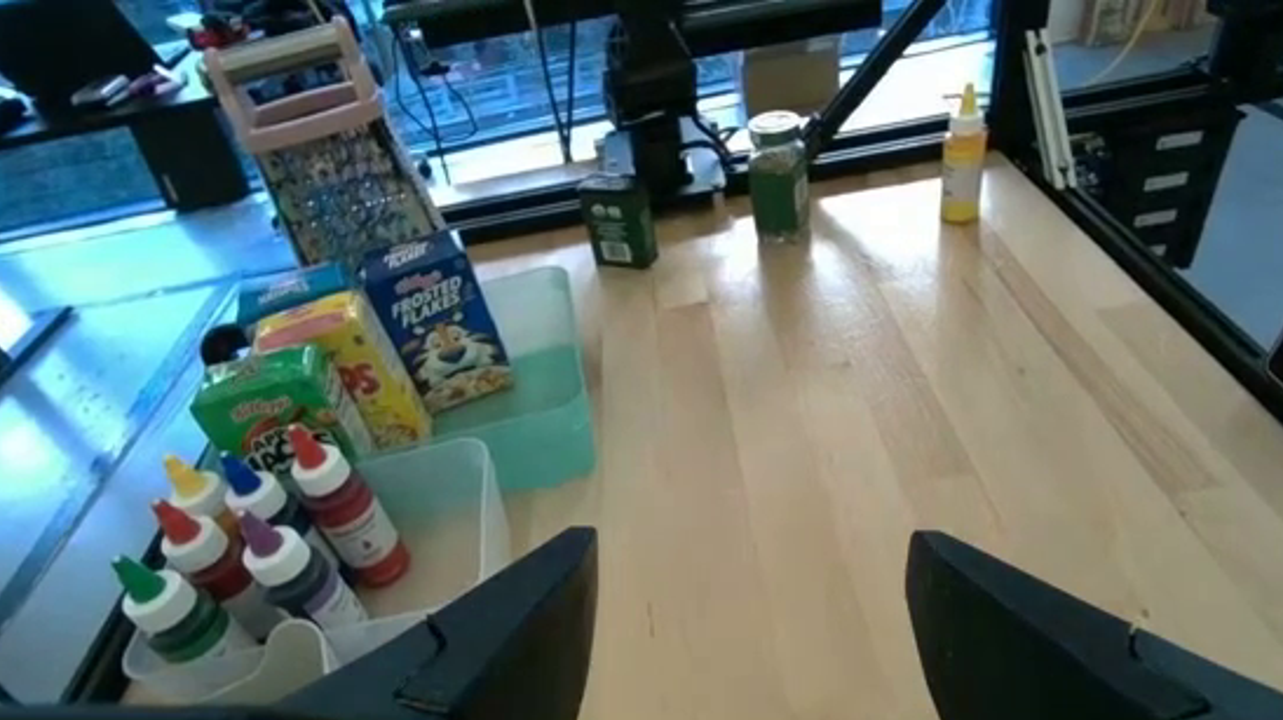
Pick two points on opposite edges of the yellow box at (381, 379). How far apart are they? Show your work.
Real size ≈ 11.8 cm
Edges: (292, 310), (431, 418)
Size in pixels = √((431 - 292)² + (418 - 310)²) = 176 px
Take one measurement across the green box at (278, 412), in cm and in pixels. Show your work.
Real size ≈ 6.9 cm
Edges: (267, 354), (289, 467)
Size in pixels = √((289 - 267)² + (467 - 354)²) = 115 px
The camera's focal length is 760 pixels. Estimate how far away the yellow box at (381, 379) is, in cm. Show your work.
Depth = focal length × real size / size in pixels = 760 × 11.8 / 176 = 51.0 cm
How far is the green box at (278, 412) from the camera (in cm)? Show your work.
Depth = focal length × real size / size in pixels = 760 × 6.9 / 115 = 45.6 cm
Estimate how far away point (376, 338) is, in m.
0.50
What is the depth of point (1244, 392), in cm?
48.1
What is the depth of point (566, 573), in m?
0.09
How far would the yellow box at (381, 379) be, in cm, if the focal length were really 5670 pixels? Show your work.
Depth = focal length × real size / size in pixels = 5670 × 11.8 / 176 = 380.1 cm
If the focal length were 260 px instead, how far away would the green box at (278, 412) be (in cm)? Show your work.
Depth = focal length × real size / size in pixels = 260 × 6.9 / 115 = 15.6 cm
